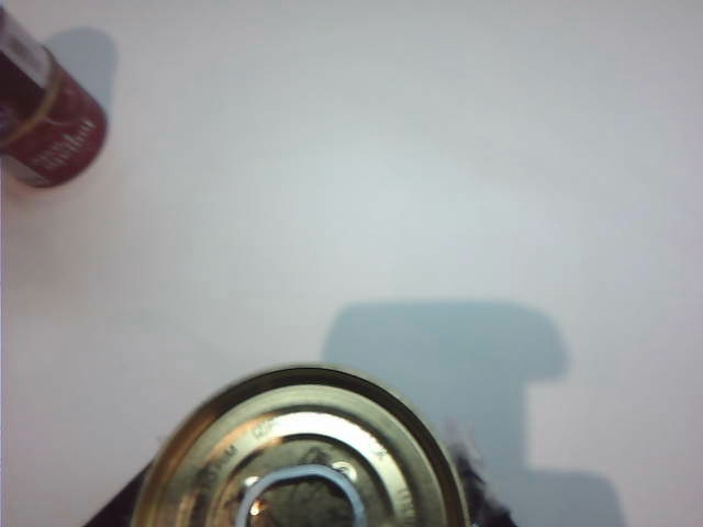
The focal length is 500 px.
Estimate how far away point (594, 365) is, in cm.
17.6
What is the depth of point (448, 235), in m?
0.20
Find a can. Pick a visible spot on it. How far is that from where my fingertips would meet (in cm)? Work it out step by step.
Where the fingertips would meet: at (311, 456), depth: about 9.6 cm
Can: at (301, 445), depth: about 8.6 cm
Ahead = object depth - fingertip depth = 8.6 - 9.6 = -1.0 cm
Right of the fingertips: about -0.1 cm
Down from the fingertips: about -0.6 cm
Total distance = sqrt(ahead^2 + right^2 + down^2) = sqrt((-1.0)^2 + (-0.1)^2 + (-0.6)^2) = 1.2 cm
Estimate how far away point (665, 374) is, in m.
0.17
